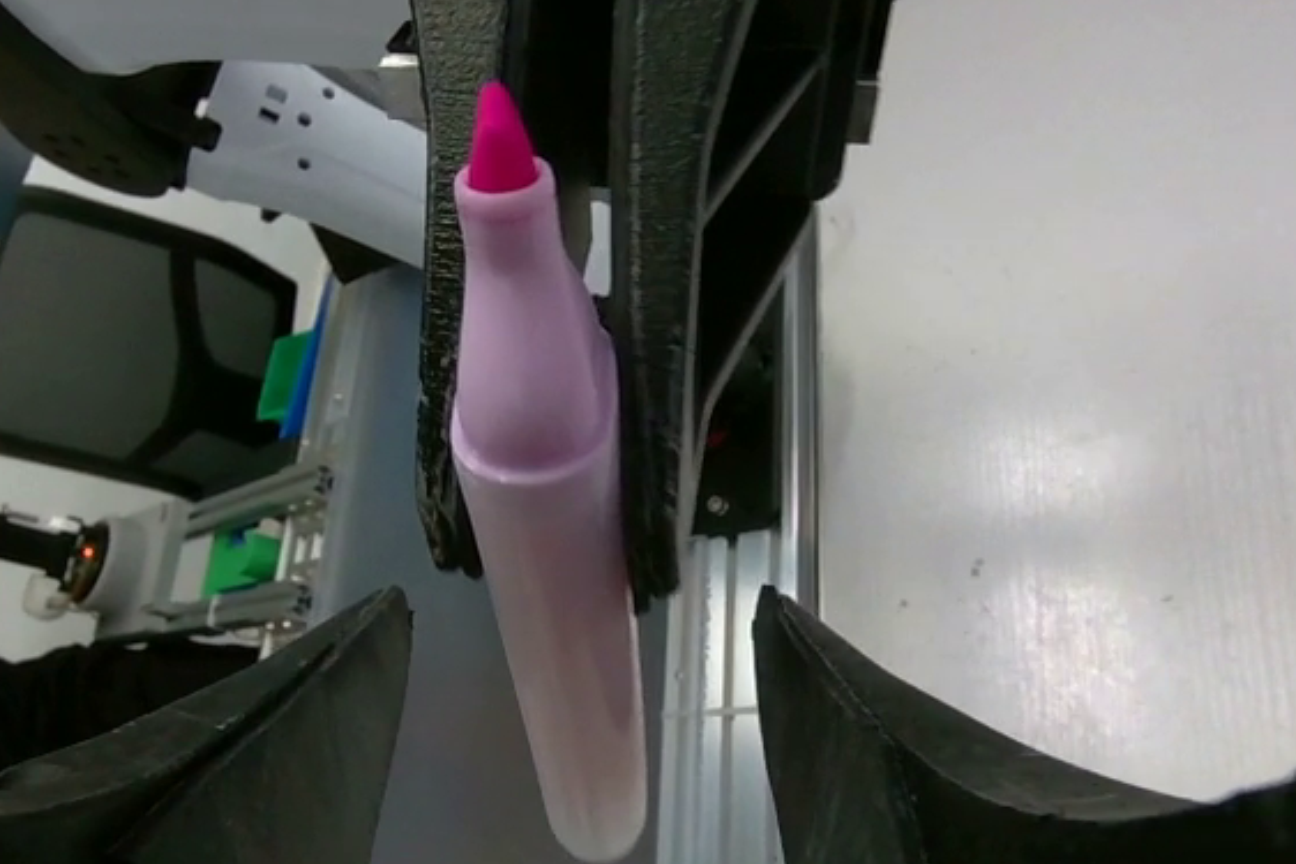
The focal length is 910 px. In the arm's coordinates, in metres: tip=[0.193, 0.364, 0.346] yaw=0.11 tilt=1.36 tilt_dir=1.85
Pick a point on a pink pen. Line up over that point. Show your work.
Pink pen: pixel (533, 434)
Going straight down, the gripper lands at: (1106, 792)
Error right in the image ≈ 0.050 m (measured parallel to the ground, though from here the point appears left of the landing spot)
Error up in the image ≈ -0.010 m (measured parallel to the ground, though from here the point appears above the landing spot)
Image right, in the arm's axes = (cos(yaw), sin(yaw)) = (cos(0.11), sin(0.11)) = (0.994, 0.110)
Image up, in the arm's axes = (-sin(yaw), cos(yaw)) = (-0.110, 0.994)
Move = error right * image right + error up * image up = 0.050 * (0.994, 0.110) + (-0.010) * (-0.110, 0.994) = (0.051, -0.004) m
Target = tip + move = (0.193, 0.364) + (0.051, -0.004) = (0.244, 0.360) m
Distance to move = sqrt(0.051^2 + (-0.004)^2) = 0.051 m
Lined up before the move (within 0.02 m)? 0.051 >= 0.02, so no
